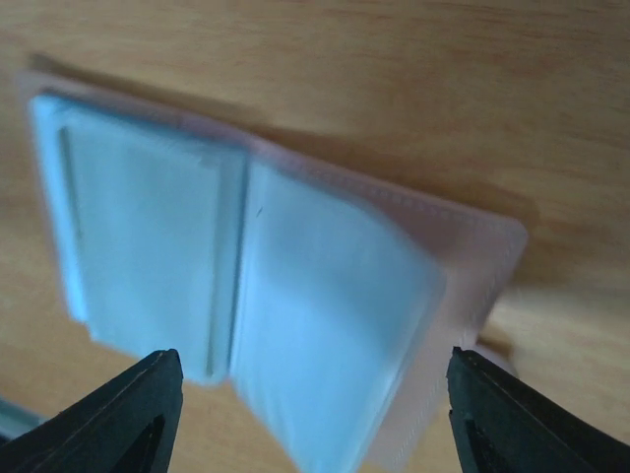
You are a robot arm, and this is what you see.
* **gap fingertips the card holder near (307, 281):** 25 mm
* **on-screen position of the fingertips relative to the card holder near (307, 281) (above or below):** below
